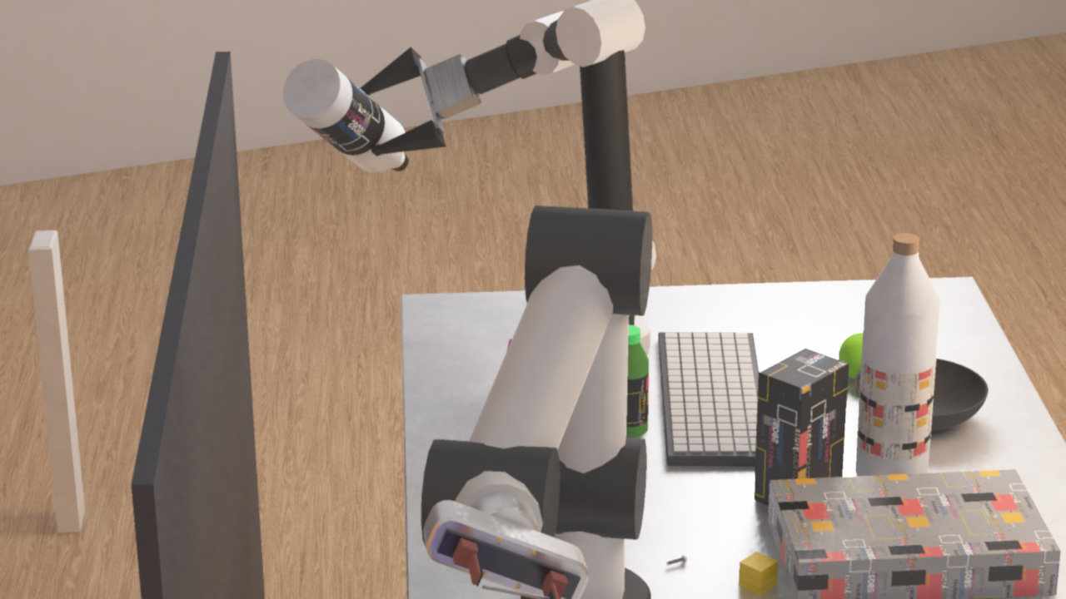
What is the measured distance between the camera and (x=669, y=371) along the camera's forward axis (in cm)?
310.6

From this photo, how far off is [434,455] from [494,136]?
3572 mm

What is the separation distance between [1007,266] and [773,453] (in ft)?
7.91

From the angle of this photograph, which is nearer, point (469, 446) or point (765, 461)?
point (469, 446)

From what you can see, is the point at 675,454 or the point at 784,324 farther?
the point at 784,324

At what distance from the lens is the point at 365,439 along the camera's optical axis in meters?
4.37

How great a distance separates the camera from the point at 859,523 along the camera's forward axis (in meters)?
2.66

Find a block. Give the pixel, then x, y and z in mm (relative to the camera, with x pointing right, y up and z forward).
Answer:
(758,573), at (250, -304, 2624)

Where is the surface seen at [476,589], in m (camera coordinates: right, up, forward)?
(-0.063, -0.325, 2.648)

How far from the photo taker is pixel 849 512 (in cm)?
268.4

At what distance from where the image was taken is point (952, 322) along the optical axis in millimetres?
3277

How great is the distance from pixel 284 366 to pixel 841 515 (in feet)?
7.03

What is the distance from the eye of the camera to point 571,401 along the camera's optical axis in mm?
2336

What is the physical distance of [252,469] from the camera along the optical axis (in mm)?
3404

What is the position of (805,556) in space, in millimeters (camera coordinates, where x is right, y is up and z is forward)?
(300, -282, 2598)

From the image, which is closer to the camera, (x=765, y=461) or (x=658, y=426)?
(x=765, y=461)

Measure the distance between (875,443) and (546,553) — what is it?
2.623 feet

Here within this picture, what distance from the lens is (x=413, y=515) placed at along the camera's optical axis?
280.0cm
